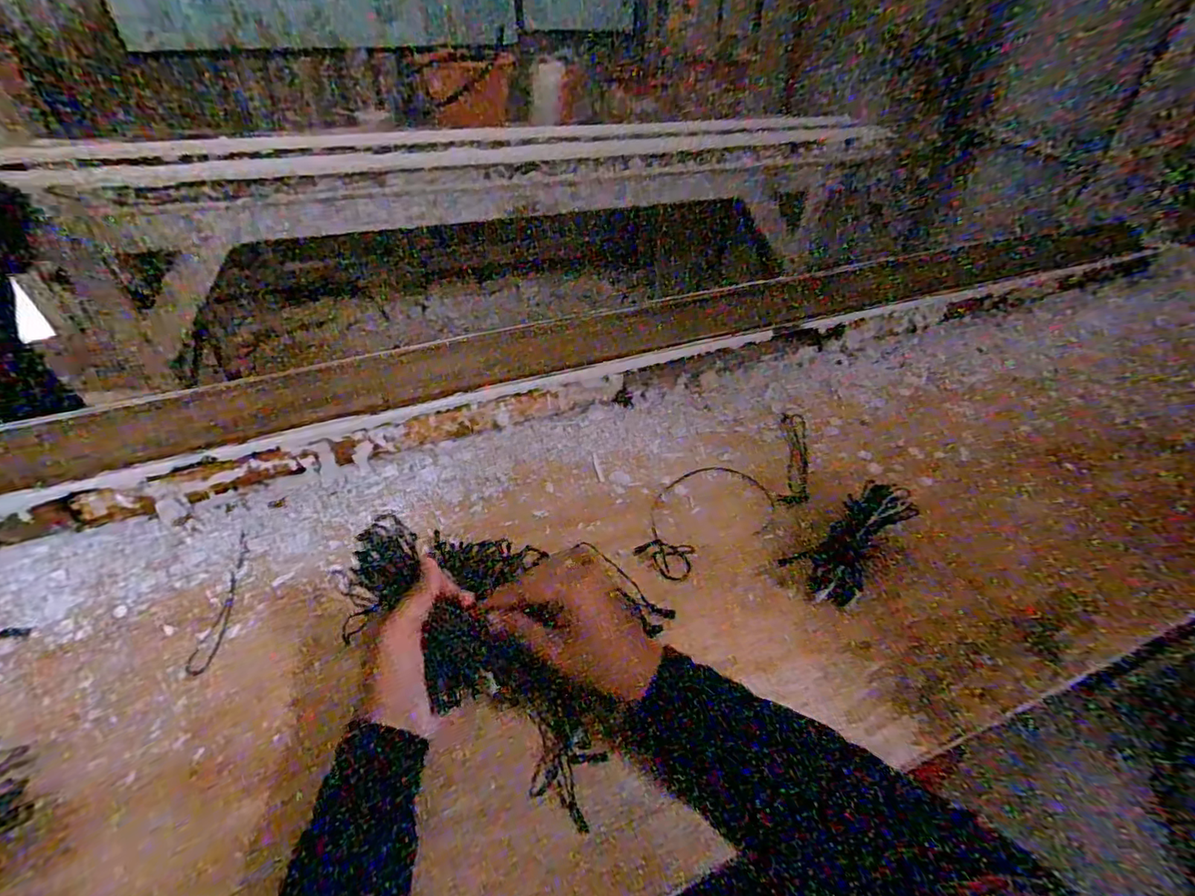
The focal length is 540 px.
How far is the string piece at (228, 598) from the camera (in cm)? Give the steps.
Endpoints: (247, 536), (188, 677)
True span ≈ 13.4 cm
Span in the image = √((247 − 188)² + (677 − 536)²) = 153 px
Distance from the camera = focal length × true span / span in the image = 540 × 13.4 / 153 = 47.3 cm
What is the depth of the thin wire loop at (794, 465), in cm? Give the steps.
Endpoints: (794, 413), (793, 505)
True span ≈ 10.9 cm
Span in the image = √((794 − 793)² + (505 − 413)²) = 92 px
Distance from the camera = focal length × true span / span in the image = 540 × 10.9 / 92 = 64.0 cm
